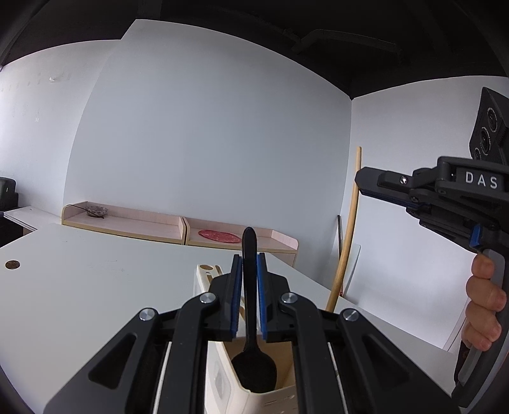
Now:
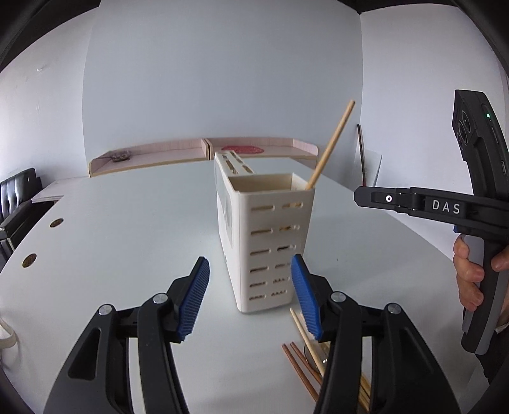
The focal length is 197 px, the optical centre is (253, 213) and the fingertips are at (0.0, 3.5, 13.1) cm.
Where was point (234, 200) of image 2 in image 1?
[240, 396]
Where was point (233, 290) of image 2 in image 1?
out of view
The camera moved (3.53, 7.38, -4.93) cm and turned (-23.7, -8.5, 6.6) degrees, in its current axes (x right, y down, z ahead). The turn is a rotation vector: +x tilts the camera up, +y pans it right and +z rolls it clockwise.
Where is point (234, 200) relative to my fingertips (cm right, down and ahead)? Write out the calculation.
Same point in image 1: (240, 396)
Lens distortion: too large to triangulate
Estimated depth ~ 15.9 cm
Right of the camera = (x - centre x) * depth / focal length = (234 - 253) * 15.9 / 197 = -1.5 cm
Down from the camera = (y - centre y) * depth / focal length = (200 - 213) * 15.9 / 197 = -1.0 cm
Offset = (right, down, depth) - fingertips = (-1.5, -1.0, 15.9) - (0.0, 3.5, 13.1) = (-1.5, -4.5, 2.8) cm
Between the fingers? no
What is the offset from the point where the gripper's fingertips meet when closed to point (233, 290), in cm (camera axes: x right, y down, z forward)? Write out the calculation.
Same point in image 1: out of view, so can't triangulate
Estimated depth ~ 26.9 cm
Right of the camera ~ -2.9 cm
Down from the camera ~ 11.0 cm
Offset = (right, down, depth) - fingertips = (-2.9, 11.0, 26.9) - (0.0, 3.5, 13.1) = (-2.9, 7.5, 13.8) cm
Between the fingers? no
